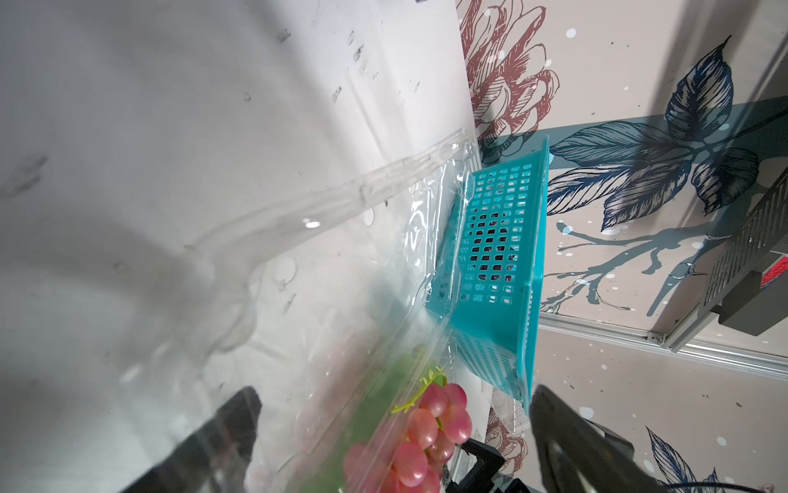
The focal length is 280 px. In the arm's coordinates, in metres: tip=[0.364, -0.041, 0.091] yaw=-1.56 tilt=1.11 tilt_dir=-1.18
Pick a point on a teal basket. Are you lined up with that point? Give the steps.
Teal basket: at (502, 235)
Going straight down, the gripper lands at: (251, 345)
Error right in the image ≈ 0.228 m
Error up in the image ≈ 0.032 m
Image right, in the arm's axes = (cos(yaw), sin(yaw)) = (cos(-1.56), sin(-1.56)) = (0.011, -1.000)
Image up, in the arm's axes = (-sin(yaw), cos(yaw)) = (1.000, 0.011)
Move = error right × image right + error up × image up = 0.228 × (0.011, -1.000) + 0.032 × (1.000, 0.011) = (0.035, -0.228) m
New position = tip + move = (0.364, -0.041) + (0.035, -0.228) = (0.399, -0.269) m
Length of the move = √(0.035² + (-0.228)²) = 0.231 m
Lined up (within 0.02 m)? 0.231 ≥ 0.02, so no
